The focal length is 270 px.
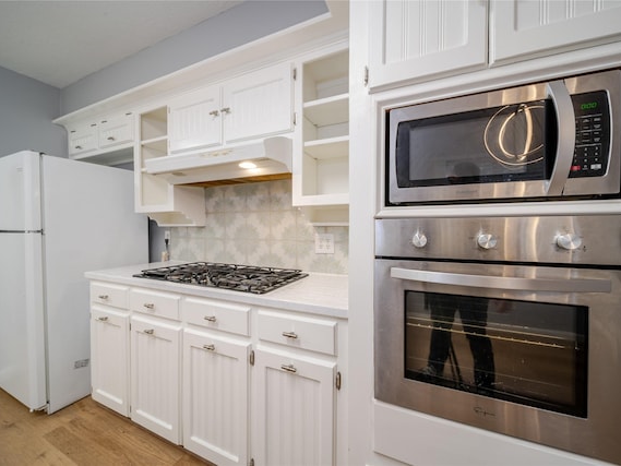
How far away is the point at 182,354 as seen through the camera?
1420 millimetres

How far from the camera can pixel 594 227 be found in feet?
2.44

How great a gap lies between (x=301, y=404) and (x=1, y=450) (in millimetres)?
1909

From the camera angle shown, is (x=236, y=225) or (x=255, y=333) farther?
(x=236, y=225)

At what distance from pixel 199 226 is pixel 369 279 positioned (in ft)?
5.56

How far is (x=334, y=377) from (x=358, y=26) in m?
1.27

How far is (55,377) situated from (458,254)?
8.54ft

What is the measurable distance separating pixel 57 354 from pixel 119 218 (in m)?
1.05

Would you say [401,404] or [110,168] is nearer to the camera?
[401,404]

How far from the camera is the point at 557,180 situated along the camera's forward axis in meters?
0.75

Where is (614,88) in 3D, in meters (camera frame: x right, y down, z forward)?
(0.76, -0.36, 0.73)

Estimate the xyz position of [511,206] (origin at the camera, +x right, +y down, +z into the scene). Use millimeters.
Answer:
(563, -73, 810)

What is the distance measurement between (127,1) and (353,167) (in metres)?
2.02

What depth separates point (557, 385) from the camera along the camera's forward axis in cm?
79

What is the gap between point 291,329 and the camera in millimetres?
1145

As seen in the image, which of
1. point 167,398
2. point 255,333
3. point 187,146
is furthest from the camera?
point 187,146

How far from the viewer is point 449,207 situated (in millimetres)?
872

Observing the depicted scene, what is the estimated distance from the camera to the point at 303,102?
149 centimetres

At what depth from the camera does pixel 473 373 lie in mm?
865

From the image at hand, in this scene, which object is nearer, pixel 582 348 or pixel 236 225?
pixel 582 348

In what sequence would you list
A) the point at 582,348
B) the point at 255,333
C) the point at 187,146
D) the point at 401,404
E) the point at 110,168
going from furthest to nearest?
the point at 110,168
the point at 187,146
the point at 255,333
the point at 401,404
the point at 582,348

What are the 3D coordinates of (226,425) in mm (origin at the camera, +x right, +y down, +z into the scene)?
(-410, 928, 1304)

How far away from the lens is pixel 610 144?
73 cm
